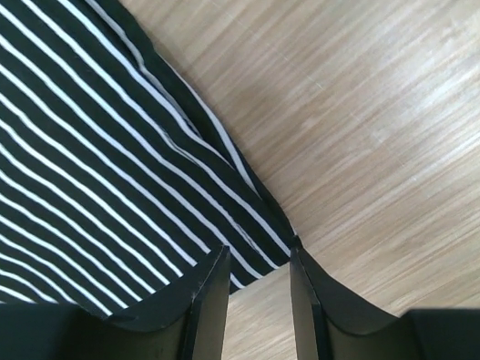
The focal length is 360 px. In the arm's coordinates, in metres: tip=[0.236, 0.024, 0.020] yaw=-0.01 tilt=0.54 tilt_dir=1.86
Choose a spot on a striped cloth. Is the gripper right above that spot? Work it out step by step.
Striped cloth: pixel (110, 180)
Going straight down, the gripper lands at: (261, 247)
Error right in the picture ≈ -0.067 m
Error up in the picture ≈ 0.026 m
Picture right, in the arm's axes = (cos(yaw), sin(yaw)) = (cos(-0.01), sin(-0.01)) = (1.000, -0.010)
Picture up, in the arm's axes = (-sin(yaw), cos(yaw)) = (0.010, 1.000)
Move = error right × picture right + error up × picture up = -0.067 × (1.000, -0.010) + 0.026 × (0.010, 1.000) = (-0.067, 0.027) m
Target = tip + move = (0.236, 0.024) + (-0.067, 0.027) = (0.169, 0.051) m
Length of the move = √((-0.067)² + 0.027²) = 0.072 m
Lined up (within 0.02 m)? 0.072 ≥ 0.02, so no
